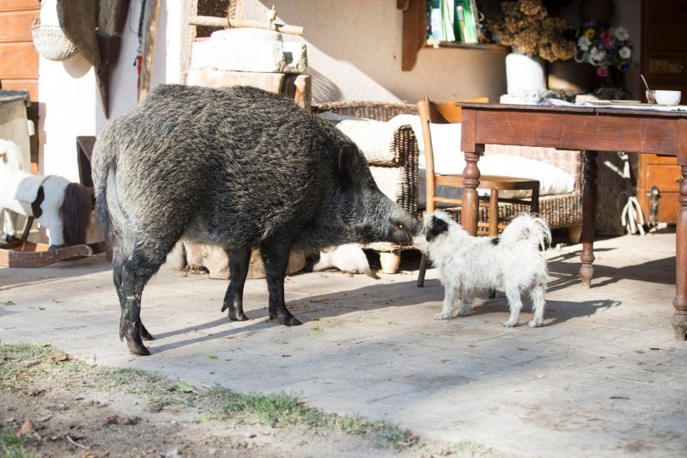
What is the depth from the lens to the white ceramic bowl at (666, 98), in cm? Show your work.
Edges: (651, 95), (681, 95)
Actual size across the view ~ 14.8 cm
Apparent size = 681 - 651 = 30 px
Focal length ~ 950 px
Depth = focal length * actual size / apparent size = 950 * 14.8 / 30 = 468.7 cm
